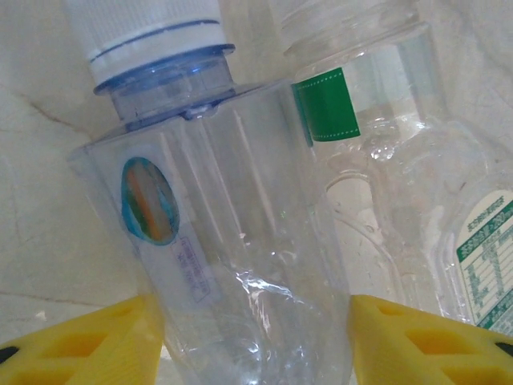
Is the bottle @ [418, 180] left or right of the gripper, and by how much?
right 0.077m

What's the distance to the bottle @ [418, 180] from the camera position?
0.146m

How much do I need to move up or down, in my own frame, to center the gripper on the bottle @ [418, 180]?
up 0.014m

